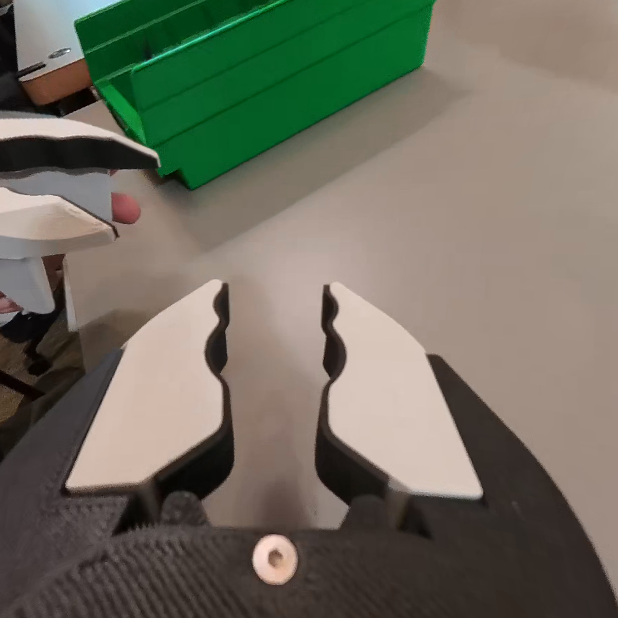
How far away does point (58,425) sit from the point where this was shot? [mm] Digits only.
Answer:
69
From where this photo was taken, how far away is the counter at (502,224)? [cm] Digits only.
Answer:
23.6
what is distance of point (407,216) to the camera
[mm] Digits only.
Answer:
253
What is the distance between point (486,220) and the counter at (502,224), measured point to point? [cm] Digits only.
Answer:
0.9
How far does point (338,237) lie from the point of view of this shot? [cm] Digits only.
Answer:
25.2
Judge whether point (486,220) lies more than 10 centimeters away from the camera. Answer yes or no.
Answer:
Yes
